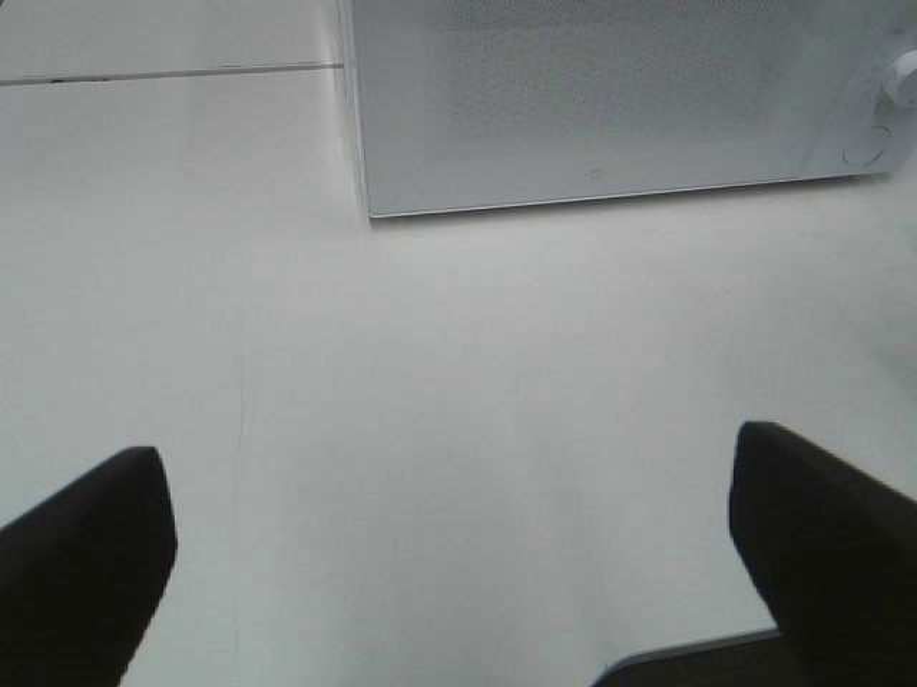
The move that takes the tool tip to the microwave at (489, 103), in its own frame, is 2.9 cm to the right, 3.4 cm up and 40.1 cm forward.
